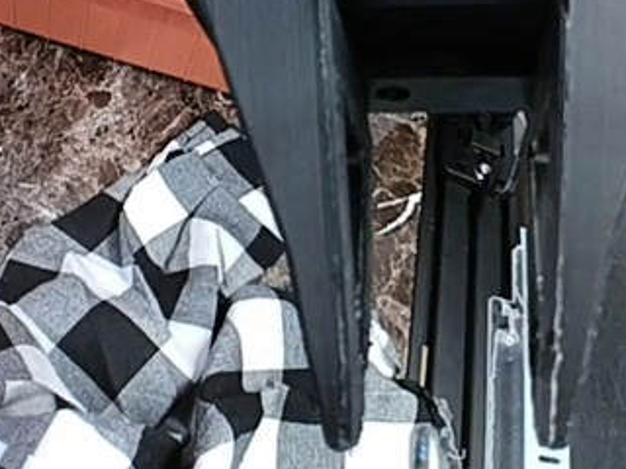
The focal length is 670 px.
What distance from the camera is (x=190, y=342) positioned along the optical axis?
34.0 centimetres

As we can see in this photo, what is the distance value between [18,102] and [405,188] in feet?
0.92

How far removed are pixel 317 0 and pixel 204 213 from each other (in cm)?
31.9

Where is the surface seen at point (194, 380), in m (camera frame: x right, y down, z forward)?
(-0.059, 0.072, 0.323)

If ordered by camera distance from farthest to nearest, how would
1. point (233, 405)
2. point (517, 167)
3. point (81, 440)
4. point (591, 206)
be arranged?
point (517, 167)
point (233, 405)
point (81, 440)
point (591, 206)

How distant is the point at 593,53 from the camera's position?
0.09 metres

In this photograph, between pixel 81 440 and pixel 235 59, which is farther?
pixel 81 440

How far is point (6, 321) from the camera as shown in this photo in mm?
273

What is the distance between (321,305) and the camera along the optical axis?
0.329 ft

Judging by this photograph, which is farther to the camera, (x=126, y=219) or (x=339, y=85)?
(x=126, y=219)

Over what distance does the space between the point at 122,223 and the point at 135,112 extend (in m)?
0.10

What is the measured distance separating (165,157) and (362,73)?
301 mm

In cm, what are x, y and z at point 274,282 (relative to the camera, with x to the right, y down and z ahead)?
(-2.3, 2.9, 40.8)

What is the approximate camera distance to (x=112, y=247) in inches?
14.67

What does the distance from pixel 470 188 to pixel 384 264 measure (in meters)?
0.12

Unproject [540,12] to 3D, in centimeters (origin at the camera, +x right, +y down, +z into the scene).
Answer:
(4.3, -4.2, 11.8)

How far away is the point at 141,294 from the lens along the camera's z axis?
0.34 m

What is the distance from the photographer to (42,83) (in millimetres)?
417

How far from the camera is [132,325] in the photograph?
1.045 feet

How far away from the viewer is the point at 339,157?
99 mm

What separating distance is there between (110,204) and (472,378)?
25.2cm

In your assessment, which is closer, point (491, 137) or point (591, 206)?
point (591, 206)

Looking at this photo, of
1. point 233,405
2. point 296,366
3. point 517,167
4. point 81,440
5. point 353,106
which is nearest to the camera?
point 353,106
